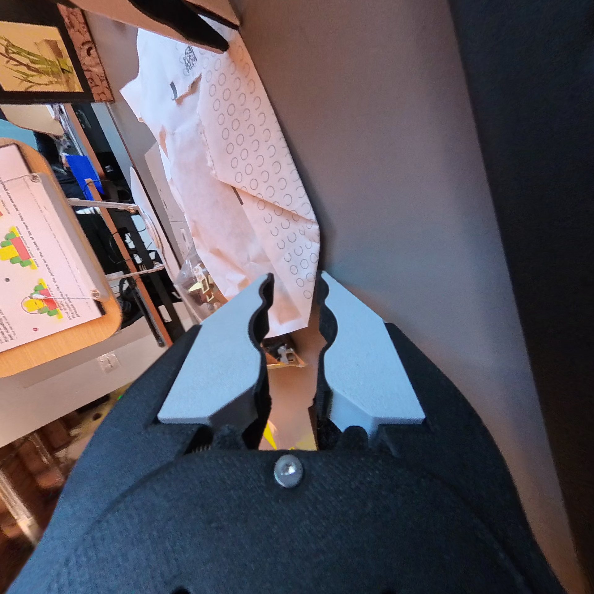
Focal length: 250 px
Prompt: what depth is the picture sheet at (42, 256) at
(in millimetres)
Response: ~398 mm

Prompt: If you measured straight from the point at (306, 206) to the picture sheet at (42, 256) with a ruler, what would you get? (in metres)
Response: ~0.491 m

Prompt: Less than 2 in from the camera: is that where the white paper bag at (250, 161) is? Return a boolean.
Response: false

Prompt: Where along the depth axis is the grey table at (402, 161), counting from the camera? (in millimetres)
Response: ~91 mm

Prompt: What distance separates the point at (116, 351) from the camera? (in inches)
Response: ~151.7 in

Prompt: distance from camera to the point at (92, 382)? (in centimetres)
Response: ~368.0 cm

